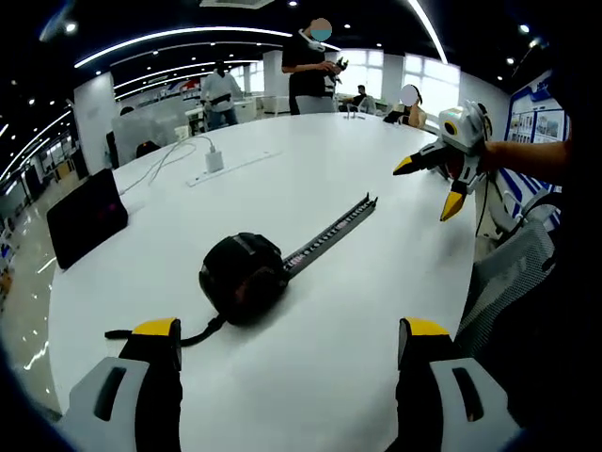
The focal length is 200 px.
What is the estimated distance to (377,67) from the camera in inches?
145.57

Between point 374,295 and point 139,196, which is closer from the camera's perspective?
point 374,295

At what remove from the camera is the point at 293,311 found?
219mm

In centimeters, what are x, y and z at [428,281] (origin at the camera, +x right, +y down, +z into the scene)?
(19.7, 7.7, 24.2)

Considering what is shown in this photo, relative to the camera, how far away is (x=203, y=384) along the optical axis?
143 mm

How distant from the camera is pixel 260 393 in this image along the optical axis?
0.477 ft

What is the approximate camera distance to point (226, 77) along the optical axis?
207.9cm

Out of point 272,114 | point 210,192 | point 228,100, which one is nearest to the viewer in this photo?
point 210,192

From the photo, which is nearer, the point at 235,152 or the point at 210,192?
the point at 210,192

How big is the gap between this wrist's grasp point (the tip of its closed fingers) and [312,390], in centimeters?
10.7

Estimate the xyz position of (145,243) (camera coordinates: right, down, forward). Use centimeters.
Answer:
(-27.8, 2.6, 28.9)

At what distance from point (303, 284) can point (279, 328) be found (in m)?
0.065

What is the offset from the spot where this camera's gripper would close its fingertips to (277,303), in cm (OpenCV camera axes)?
(-2.6, 3.0, 11.0)

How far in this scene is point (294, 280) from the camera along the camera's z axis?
25.2cm

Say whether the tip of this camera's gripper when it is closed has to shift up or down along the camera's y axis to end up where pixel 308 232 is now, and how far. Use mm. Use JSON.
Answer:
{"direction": "up", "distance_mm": 54}

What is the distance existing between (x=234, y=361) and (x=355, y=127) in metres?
1.208

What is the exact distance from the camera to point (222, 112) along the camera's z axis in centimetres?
243.8

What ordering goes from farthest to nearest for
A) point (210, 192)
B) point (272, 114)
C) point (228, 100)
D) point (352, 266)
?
point (272, 114), point (228, 100), point (210, 192), point (352, 266)

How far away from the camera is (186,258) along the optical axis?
27.1cm

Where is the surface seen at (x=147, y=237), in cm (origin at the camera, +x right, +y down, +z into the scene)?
(-28.3, 1.6, 30.1)

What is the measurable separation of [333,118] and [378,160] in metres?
0.861

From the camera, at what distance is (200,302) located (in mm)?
216

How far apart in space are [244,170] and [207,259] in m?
0.384

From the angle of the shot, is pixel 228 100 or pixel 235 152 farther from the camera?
pixel 228 100

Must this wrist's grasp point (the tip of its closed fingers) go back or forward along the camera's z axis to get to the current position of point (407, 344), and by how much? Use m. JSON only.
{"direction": "back", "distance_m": 0.041}

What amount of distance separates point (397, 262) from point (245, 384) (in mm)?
261

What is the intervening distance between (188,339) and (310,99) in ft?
5.551
